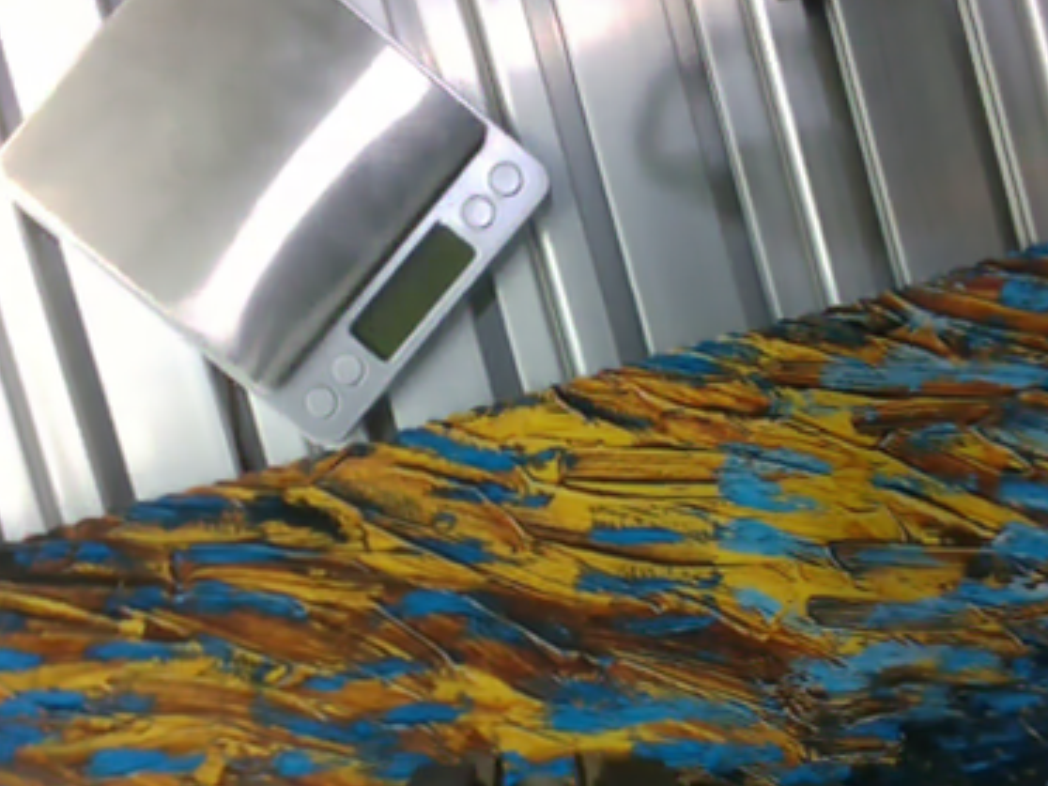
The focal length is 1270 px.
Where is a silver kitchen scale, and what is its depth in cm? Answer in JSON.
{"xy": [249, 156], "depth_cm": 35.6}
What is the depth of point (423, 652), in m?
0.378
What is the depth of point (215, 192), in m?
0.357
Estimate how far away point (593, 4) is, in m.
0.374
